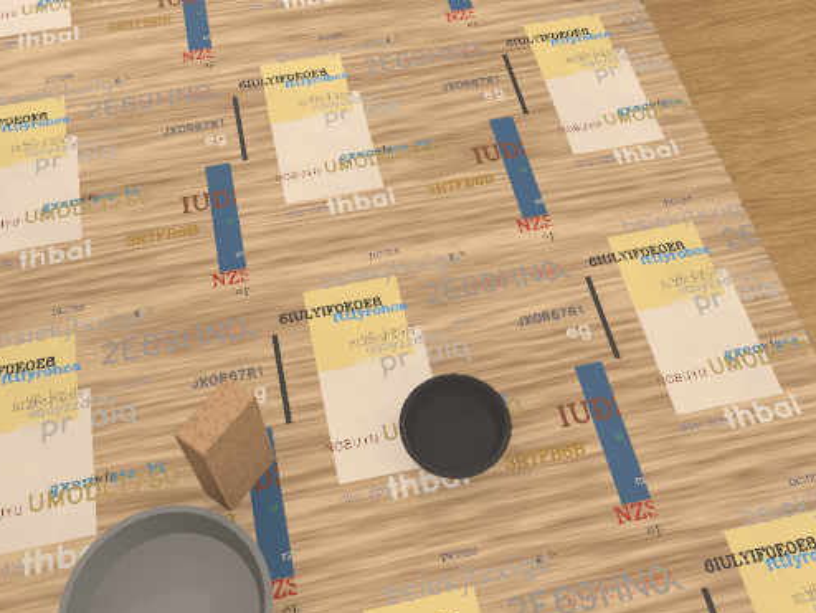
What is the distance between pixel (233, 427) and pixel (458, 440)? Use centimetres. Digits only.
14.4
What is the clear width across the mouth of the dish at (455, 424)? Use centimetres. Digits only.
6.2
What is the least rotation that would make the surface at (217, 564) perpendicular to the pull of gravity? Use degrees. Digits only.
0
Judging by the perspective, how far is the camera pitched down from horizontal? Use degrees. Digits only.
59
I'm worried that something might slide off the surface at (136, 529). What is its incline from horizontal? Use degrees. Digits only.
74
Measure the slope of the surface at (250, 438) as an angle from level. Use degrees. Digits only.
90
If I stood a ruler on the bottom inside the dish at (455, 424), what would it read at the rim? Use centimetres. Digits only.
1.3
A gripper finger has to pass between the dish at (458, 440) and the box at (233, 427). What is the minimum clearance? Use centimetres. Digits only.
7.4
